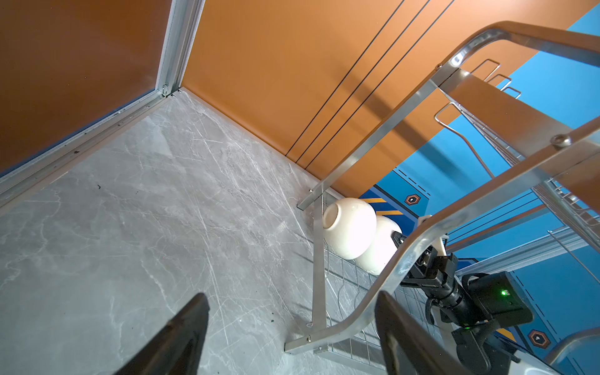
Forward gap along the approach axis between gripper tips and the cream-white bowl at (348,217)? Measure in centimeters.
24.9 centimeters

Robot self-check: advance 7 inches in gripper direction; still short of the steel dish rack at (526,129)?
no

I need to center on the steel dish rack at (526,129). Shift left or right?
right

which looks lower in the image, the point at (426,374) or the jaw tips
the point at (426,374)

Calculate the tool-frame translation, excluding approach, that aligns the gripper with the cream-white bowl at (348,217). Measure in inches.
3.9 inches right; 5.2 inches down

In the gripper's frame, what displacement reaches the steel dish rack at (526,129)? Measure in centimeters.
20.7 centimeters right; 4.5 centimeters up; 12.4 centimeters forward

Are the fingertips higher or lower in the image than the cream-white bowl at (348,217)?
lower

